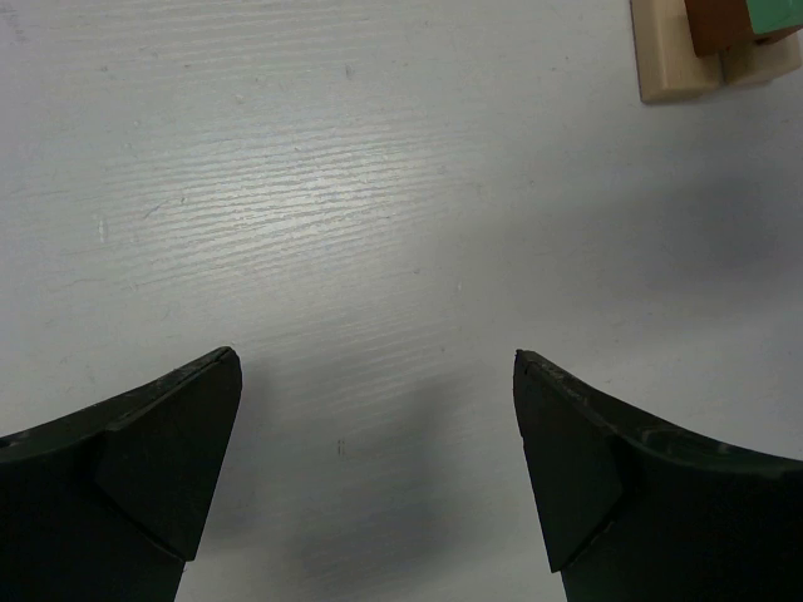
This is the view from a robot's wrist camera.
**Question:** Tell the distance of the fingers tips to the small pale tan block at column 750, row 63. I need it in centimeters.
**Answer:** 22.7cm

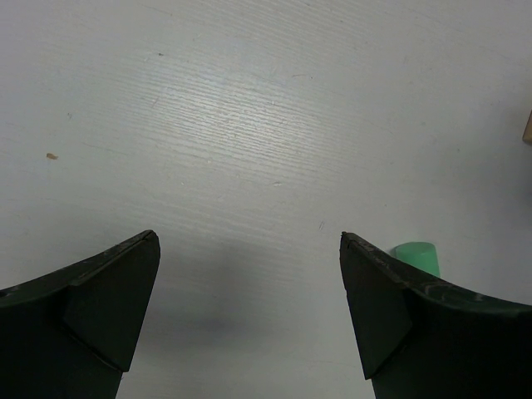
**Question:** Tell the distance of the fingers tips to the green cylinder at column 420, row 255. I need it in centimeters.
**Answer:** 16.4cm

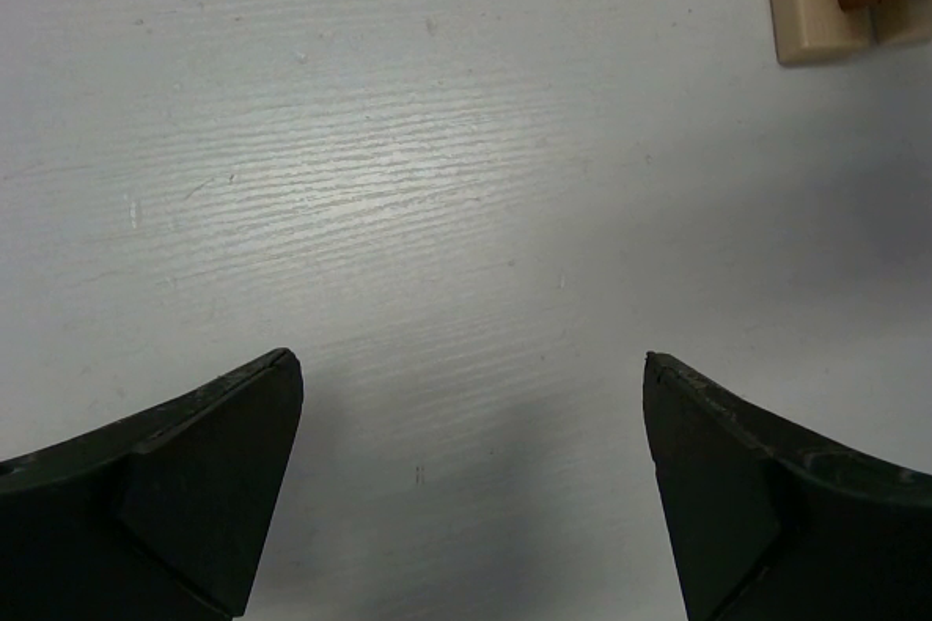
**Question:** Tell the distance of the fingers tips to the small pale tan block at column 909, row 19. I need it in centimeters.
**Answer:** 22.7cm

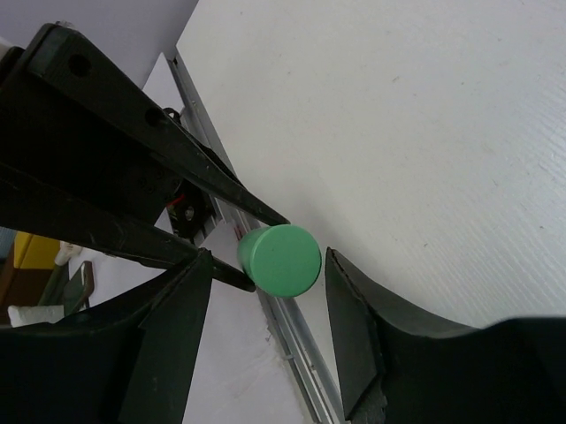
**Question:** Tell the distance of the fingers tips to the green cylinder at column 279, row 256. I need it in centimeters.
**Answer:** 1.2cm

